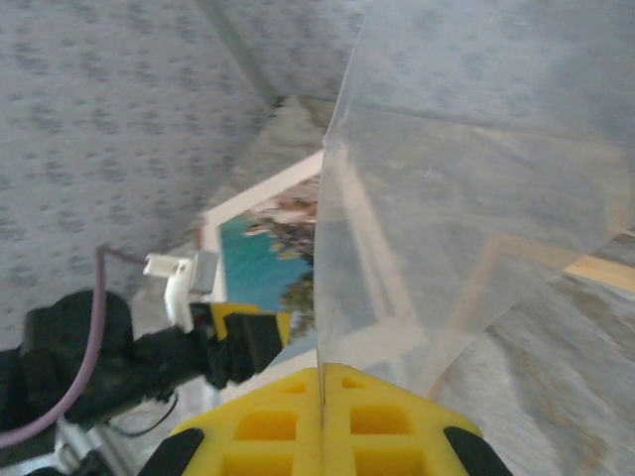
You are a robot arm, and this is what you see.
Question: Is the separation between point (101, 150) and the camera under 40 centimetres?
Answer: nope

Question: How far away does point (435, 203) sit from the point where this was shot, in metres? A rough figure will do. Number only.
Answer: 0.54

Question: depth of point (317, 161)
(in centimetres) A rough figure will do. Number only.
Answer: 72

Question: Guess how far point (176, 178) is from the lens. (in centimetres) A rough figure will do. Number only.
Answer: 80

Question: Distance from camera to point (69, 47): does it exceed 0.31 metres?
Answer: yep

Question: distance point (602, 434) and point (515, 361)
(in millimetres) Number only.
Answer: 95

